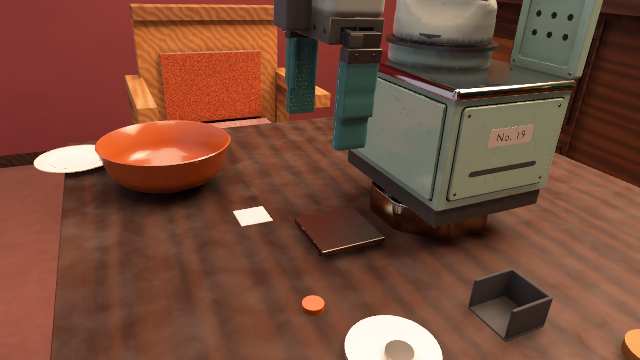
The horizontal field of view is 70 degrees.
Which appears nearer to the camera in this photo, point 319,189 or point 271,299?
point 271,299

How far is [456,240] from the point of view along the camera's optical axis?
2.219ft

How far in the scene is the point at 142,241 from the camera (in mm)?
639

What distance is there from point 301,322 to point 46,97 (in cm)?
269.4

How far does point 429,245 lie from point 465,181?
4.87 inches

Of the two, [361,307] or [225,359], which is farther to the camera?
[361,307]

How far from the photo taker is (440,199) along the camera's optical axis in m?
0.583

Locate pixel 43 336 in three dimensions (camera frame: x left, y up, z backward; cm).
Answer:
(91.4, -51.7, -149.8)

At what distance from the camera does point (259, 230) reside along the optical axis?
679mm

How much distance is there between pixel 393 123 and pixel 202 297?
0.343 meters

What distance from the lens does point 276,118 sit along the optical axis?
2034 mm

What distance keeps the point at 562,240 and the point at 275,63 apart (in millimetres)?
1500

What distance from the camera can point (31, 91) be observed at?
8.428 ft

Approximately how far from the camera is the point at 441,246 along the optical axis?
660 millimetres

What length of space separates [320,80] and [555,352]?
117.71 inches

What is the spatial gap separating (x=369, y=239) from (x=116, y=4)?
8.315 feet

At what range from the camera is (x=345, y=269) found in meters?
0.599

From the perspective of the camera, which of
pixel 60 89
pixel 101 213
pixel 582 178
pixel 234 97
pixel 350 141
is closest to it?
pixel 350 141

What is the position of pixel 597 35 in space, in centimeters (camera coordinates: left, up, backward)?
(-113.8, 59.2, -185.9)

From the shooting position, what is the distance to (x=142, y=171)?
68.7cm

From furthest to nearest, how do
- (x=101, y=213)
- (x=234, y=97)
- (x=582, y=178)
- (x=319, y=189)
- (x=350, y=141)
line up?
1. (x=234, y=97)
2. (x=582, y=178)
3. (x=319, y=189)
4. (x=101, y=213)
5. (x=350, y=141)

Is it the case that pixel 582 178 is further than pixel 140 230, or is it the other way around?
pixel 582 178

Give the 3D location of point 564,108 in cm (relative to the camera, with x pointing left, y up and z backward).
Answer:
(-33.2, 9.7, -61.6)
